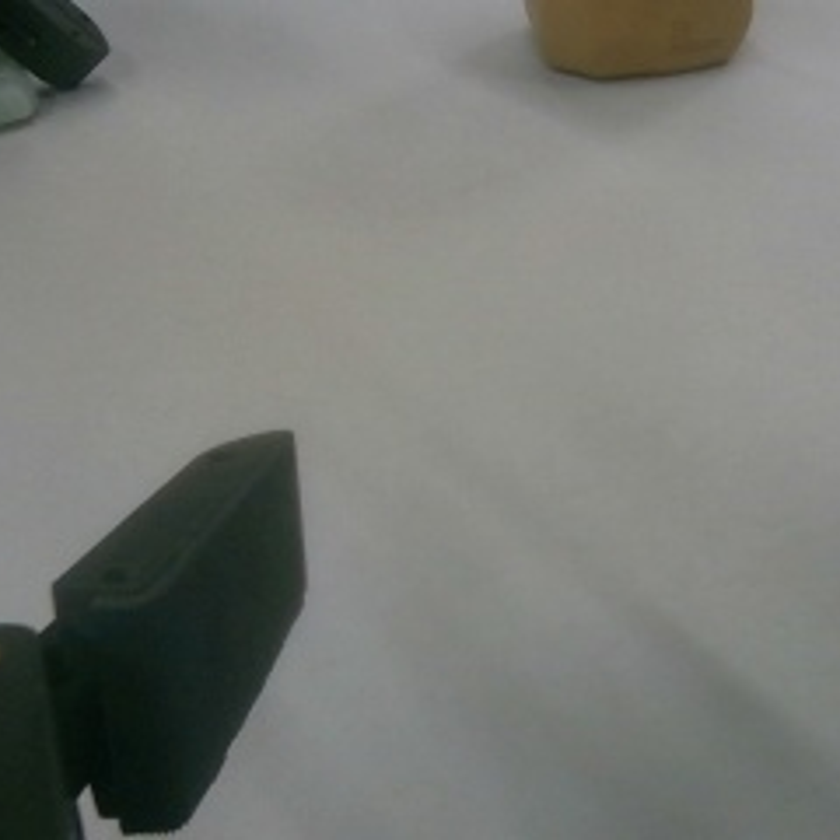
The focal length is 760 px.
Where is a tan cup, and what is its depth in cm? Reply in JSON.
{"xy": [607, 40], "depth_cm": 25.2}
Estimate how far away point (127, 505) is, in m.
0.157
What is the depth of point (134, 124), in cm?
25.4
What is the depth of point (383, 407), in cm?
17.3
